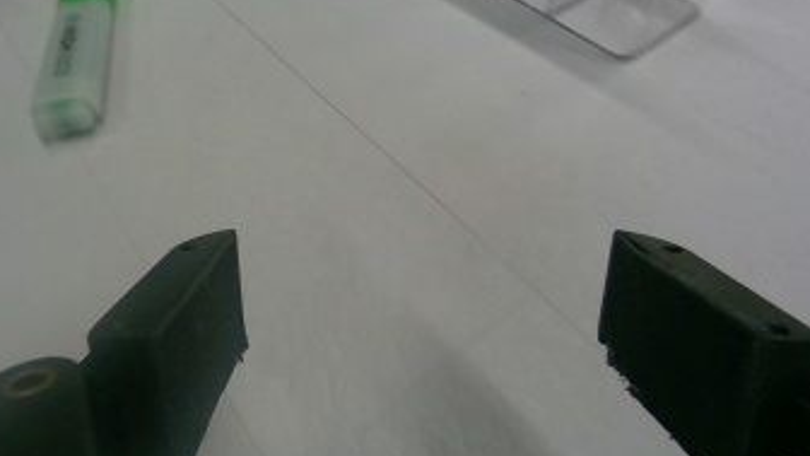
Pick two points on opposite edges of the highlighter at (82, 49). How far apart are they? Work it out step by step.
Actual span: about 2.7 cm
Edges: (46, 44), (111, 53)
Apparent span = sqrt((111 - 46)^2 + (53 - 44)^2) = 66 px
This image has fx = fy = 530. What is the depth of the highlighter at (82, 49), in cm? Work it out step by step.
Distance = focal length * actual span / apparent span = 530 * 2.7 / 66 = 21.7 cm
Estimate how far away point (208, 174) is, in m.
0.20
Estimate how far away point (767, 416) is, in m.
0.07
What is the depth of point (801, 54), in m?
0.22
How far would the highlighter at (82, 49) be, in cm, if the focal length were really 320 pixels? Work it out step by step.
Distance = focal length * actual span / apparent span = 320 * 2.7 / 66 = 13.1 cm
